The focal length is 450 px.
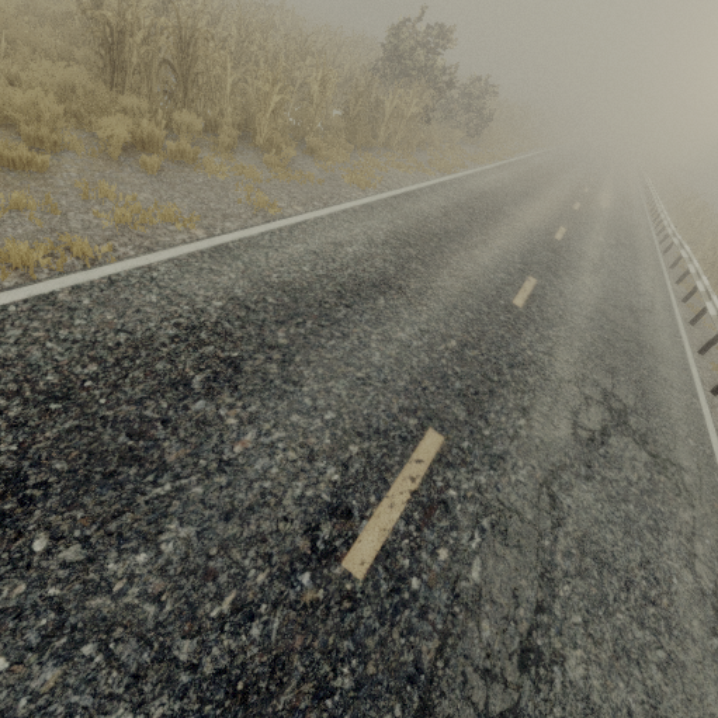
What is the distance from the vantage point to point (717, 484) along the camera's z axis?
5.83m

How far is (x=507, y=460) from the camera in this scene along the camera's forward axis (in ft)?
14.6

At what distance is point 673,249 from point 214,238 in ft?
72.3

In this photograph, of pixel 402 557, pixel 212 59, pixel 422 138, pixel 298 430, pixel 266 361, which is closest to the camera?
pixel 402 557

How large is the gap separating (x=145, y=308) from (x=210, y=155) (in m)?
5.21

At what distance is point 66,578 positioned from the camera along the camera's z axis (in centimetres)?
240

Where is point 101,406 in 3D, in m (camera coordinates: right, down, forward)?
(-1.87, 0.35, 3.31)

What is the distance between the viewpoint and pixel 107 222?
17.8 feet

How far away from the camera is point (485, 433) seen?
4.64 m

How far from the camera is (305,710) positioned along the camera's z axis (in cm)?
232

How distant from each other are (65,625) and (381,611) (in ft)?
5.74

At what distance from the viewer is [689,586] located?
413 cm

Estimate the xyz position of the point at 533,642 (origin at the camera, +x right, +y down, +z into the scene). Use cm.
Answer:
(122, 199, 308)

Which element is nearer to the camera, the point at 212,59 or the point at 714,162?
the point at 212,59

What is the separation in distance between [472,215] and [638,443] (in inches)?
275

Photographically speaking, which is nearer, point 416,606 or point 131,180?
point 416,606

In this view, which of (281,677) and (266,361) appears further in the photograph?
(266,361)

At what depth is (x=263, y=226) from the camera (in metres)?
6.62

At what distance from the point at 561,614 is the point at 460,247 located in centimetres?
683

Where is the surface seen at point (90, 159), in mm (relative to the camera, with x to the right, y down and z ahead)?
(-3831, -2848, 6585)

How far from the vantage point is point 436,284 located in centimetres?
705

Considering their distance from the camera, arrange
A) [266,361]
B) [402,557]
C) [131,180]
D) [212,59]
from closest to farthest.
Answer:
[402,557] → [266,361] → [131,180] → [212,59]
